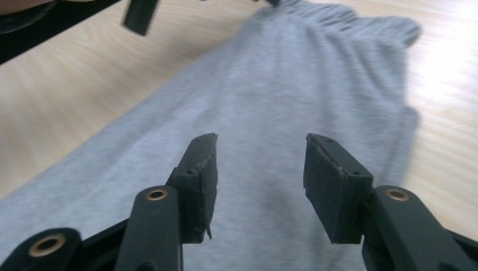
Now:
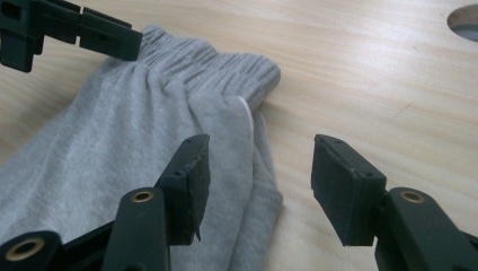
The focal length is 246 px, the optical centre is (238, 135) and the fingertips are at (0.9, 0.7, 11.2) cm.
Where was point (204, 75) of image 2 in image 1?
[352, 29]
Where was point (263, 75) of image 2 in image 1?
[409, 31]
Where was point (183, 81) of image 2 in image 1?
[338, 30]
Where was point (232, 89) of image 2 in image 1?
[387, 36]
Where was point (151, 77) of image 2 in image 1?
[310, 24]
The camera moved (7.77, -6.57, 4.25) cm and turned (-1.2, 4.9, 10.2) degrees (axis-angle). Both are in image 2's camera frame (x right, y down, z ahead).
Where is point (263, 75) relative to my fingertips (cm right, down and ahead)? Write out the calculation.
Match in image 1: (409, 31)
Lens distortion: small
Corrected for the turn = (409, 31) rotated by (1.2, -4.9, -10.2) degrees = (361, 4)
Shift in x = 361 - 263 = 98 px
Pixels from centre = 361 - 238 = 123 px
Depth = (focal length * move right - pixels from centre * move ahead) / shift = (246 * 7.77 - 123 * 4.25) / 98 = (1911.42 - 522.75) / 98 = 1388.67 / 98 = 14.2 cm
Right of the camera = (x - centre x) * depth / focal length = (263 - 238) * 14.2 / 246 = 1.4 cm
Down from the camera = (y - centre y) * depth / focal length = (75 - 135) * 14.2 / 246 = -3.5 cm
From the fingertips = (right, down, depth) - fingertips = (1.4, -3.5, 14.2) - (0.9, 0.7, 11.2) = (0.5, -4.2, 3.0) cm
Between the fingers? no
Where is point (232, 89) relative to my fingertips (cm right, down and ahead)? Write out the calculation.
Match in image 1: (387, 36)
Lens distortion: small
Corrected for the turn = (387, 36) rotated by (1.2, -4.9, -10.2) degrees = (342, 12)
Shift in x = 342 - 232 = 110 px
Pixels from centre = 342 - 238 = 104 px
Depth = (focal length * move right - pixels from centre * move ahead) / shift = (246 * 7.77 - 104 * 4.25) / 110 = (1911.42 - 442) / 110 = 1469.42 / 110 = 13.4 cm
Right of the camera = (x - centre x) * depth / focal length = (232 - 238) * 13.4 / 246 = -0.3 cm
Down from the camera = (y - centre y) * depth / focal length = (89 - 135) * 13.4 / 246 = -2.5 cm
From the fingertips = (right, down, depth) - fingertips = (-0.3, -2.5, 13.4) - (0.9, 0.7, 11.2) = (-1.2, -3.2, 2.2) cm
Between the fingers? no
